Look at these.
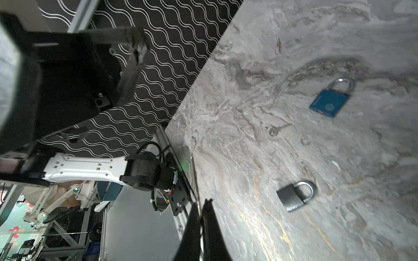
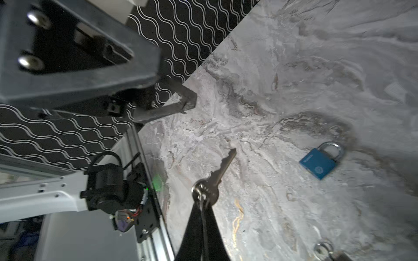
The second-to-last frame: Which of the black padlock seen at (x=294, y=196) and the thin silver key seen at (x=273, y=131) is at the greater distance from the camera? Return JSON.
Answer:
{"answer": "thin silver key"}
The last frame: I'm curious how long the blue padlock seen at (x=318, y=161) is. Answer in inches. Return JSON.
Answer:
{"answer_in": 2.6}
